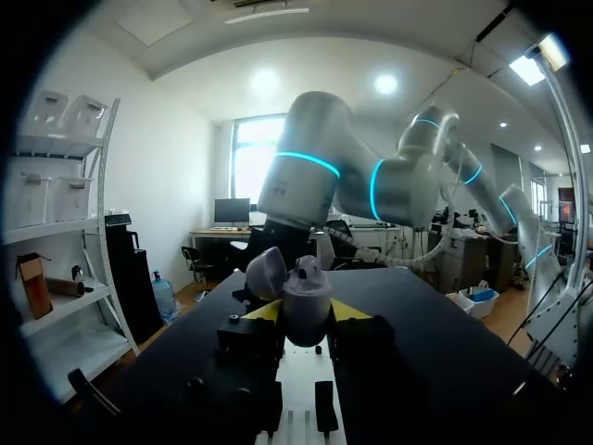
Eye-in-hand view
Query: Is the gap between the camera and the case located at (x=306, y=304) smaller than 5 centimeters? Reply YES or NO.
Result: NO
Query: Along the camera's viewing axis, how much farther is the point at (x=188, y=139) than the point at (x=225, y=292)?
Result: ~164 centimeters
Query: What is the depth value of the point at (x=343, y=91)?
Result: ~218 centimeters
Query: Say how far the case located at (x=306, y=304) is from the point at (x=240, y=193).
Result: ~325 centimeters
Query: Guess how far the point at (x=147, y=222) is from the lens.
Result: ~155 centimeters
